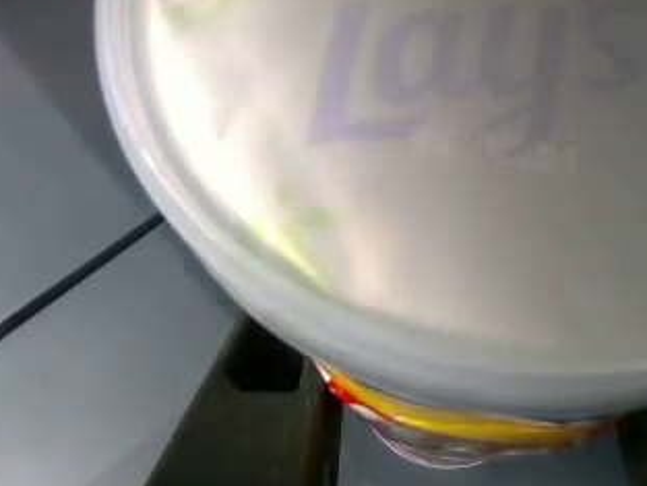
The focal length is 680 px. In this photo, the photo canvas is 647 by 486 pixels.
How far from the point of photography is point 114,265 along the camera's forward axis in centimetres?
29.3

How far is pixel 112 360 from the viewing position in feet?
0.903

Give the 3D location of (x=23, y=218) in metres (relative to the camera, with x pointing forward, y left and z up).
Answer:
(0.308, 0.126, 0.011)

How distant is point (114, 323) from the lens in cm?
28.2

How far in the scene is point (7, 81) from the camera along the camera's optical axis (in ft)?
1.120

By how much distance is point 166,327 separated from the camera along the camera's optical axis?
27.9cm

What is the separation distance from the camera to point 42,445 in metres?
0.265

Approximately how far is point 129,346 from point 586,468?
17.6 cm

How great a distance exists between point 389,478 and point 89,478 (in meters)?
0.107

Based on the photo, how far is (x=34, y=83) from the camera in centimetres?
33.9

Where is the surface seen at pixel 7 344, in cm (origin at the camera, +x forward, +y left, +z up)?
(28.4, 12.1, -3.9)

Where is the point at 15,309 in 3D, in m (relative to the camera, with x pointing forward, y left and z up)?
(0.290, 0.121, -0.026)

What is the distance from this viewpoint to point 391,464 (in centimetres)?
23.6

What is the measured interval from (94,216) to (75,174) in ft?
0.080

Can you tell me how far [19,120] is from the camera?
0.330 metres
